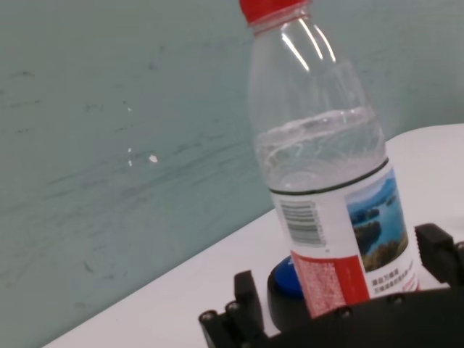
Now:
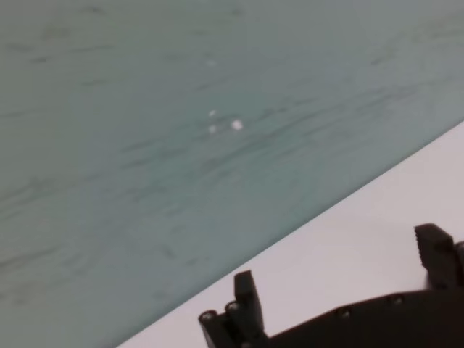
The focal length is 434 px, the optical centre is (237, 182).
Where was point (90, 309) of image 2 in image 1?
[21, 313]
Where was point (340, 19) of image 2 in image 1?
[248, 68]
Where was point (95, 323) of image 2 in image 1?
[26, 325]
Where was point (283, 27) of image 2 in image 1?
[194, 77]
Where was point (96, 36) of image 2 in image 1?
[25, 93]
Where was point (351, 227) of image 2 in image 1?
[254, 241]
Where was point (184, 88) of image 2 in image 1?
[104, 130]
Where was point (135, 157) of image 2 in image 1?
[60, 188]
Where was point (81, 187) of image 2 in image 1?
[13, 213]
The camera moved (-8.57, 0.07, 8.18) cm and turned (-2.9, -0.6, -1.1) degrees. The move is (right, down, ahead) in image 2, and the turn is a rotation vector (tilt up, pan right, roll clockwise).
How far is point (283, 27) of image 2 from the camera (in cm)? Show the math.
In image 1: (194, 77)
Lens distortion: small
With the camera's turn undone = (194, 77) rotated by (2.9, 0.6, 1.1) degrees = (200, 53)
Shift in x = 200 - 283 = -83 px
Pixels from centre = 200 - 237 = -37 px
Depth = (focal length * move right - pixels from centre * move ahead) / shift = (434 * (-8.57) - (-37) * 8.18) / (-83) = (-3719.38 - (-302.66)) / (-83) = -3416.72 / (-83) = 41.2 cm
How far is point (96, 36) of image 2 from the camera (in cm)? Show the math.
In image 1: (25, 93)
Lens distortion: small
With the camera's turn undone = (25, 93) rotated by (2.9, 0.6, 1.1) degrees = (30, 66)
Shift in x = 30 - 96 = -66 px
Pixels from centre = 30 - 237 = -207 px
Depth = (focal length * move right - pixels from centre * move ahead) / shift = (434 * (-8.57) - (-207) * 8.18) / (-66) = (-3719.38 - (-1693.26)) / (-66) = -2026.12 / (-66) = 30.7 cm
